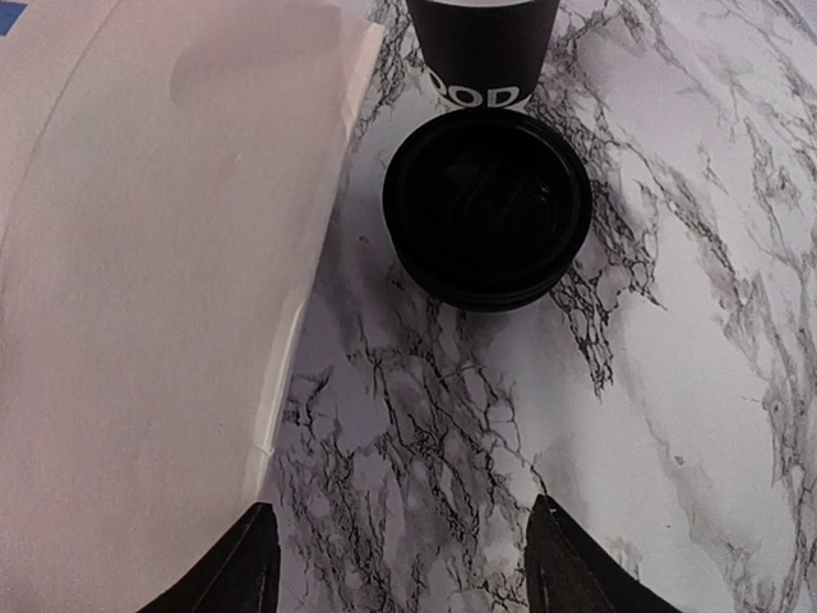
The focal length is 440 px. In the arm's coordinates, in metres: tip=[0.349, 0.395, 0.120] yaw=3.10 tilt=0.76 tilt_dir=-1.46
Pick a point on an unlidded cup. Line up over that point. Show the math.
Unlidded cup: at (483, 47)
Going straight down, the gripper lands at: (435, 479)
Offset right in the picture: about 0.035 m
Offset up in the picture: about 0.187 m
Picture right, in the arm's axes = (cos(yaw), sin(yaw)) = (cos(3.10), sin(3.10)) = (-0.999, 0.042)
Picture up, in the arm's axes = (-sin(yaw), cos(yaw)) = (-0.042, -0.999)
Move = offset right * picture right + offset up * picture up = 0.035 * (-0.999, 0.042) + 0.187 * (-0.042, -0.999) = (-0.043, -0.185) m
Goal = tip + move = (0.349, 0.395) + (-0.043, -0.185) = (0.306, 0.210) m
Length of the move = sqrt((-0.043)^2 + (-0.185)^2) = 0.190 m
Lined up before the move (within 0.02 m)? 0.190 >= 0.02, so no
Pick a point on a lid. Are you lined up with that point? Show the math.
Lid: at (489, 197)
Going straight down, the gripper lands at: (435, 479)
Offset right in the picture: about 0.032 m
Offset up in the picture: about 0.125 m
Picture right, in the arm's axes = (cos(yaw), sin(yaw)) = (cos(3.10), sin(3.10)) = (-0.999, 0.042)
Picture up, in the arm's axes = (-sin(yaw), cos(yaw)) = (-0.042, -0.999)
Move = offset right * picture right + offset up * picture up = 0.032 * (-0.999, 0.042) + 0.125 * (-0.042, -0.999) = (-0.037, -0.124) m
Goal = tip + move = (0.349, 0.395) + (-0.037, -0.124) = (0.312, 0.271) m
Length of the move = sqrt((-0.037)^2 + (-0.124)^2) = 0.129 m
Lined up (within 0.02 m)? 0.129 >= 0.02, so no
